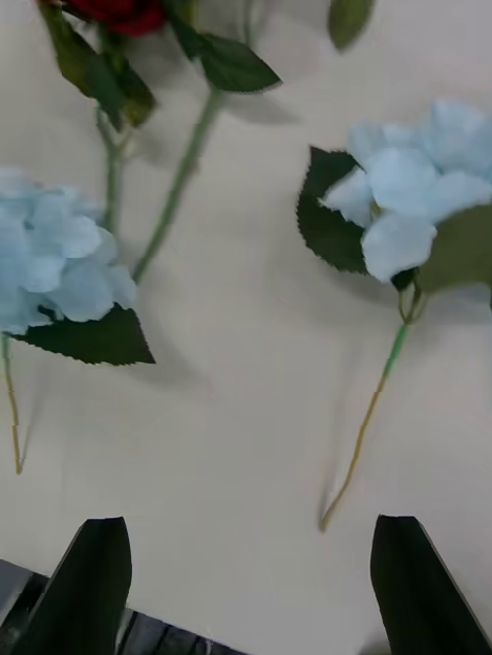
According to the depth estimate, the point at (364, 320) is 30.0 cm from the camera.
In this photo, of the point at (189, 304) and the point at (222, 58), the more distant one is the point at (189, 304).
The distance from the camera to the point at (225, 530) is 36.6 cm.
